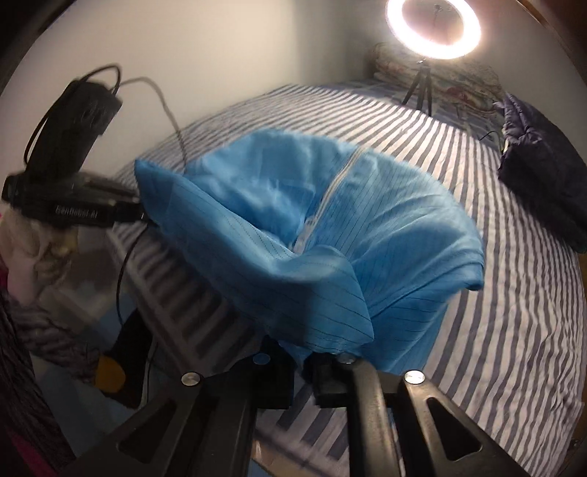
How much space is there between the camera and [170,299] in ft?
0.689

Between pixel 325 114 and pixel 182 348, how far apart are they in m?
0.548

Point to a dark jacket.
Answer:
(543, 190)

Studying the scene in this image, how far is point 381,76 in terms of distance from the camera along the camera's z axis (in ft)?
3.164

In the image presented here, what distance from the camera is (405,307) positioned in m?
0.125

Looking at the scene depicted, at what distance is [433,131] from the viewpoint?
427 mm

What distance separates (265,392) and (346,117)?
0.553m

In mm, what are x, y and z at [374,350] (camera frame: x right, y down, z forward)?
(52, 64, 131)

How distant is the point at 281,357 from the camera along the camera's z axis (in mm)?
84

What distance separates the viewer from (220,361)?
0.172 meters

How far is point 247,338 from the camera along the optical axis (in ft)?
0.602

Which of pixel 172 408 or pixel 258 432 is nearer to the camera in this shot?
pixel 172 408

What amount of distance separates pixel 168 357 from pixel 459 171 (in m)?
0.518

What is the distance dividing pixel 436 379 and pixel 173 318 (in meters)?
0.255

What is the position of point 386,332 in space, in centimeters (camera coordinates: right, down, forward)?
(5.8, 5.1, 12.9)

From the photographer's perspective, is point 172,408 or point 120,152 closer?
point 172,408

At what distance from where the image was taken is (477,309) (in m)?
0.175

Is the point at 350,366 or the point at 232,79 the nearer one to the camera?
the point at 350,366
